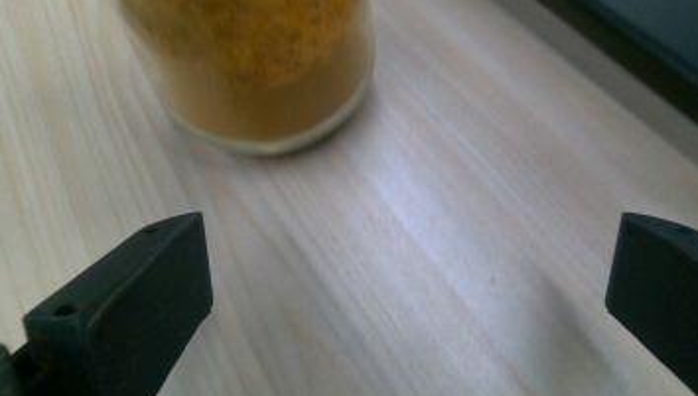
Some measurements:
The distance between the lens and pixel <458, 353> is 118 millimetres.
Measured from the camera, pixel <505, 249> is 132 millimetres away.
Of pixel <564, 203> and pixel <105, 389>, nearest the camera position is pixel <105, 389>.
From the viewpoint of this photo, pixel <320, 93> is 130 millimetres away.
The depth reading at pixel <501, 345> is 118 millimetres.
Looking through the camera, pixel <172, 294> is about 77 millimetres away.
